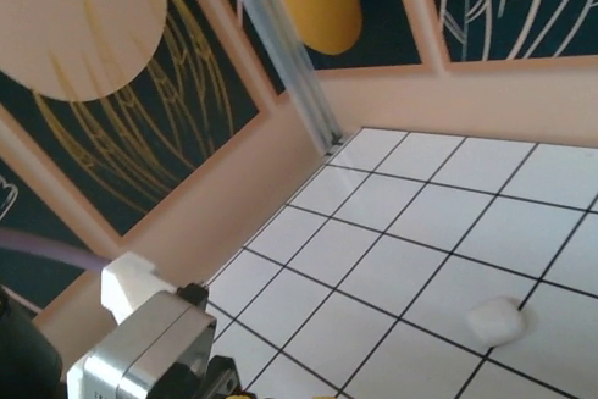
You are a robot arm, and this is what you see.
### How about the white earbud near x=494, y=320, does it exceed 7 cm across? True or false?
false

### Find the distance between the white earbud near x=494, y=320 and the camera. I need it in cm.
~44.3 cm

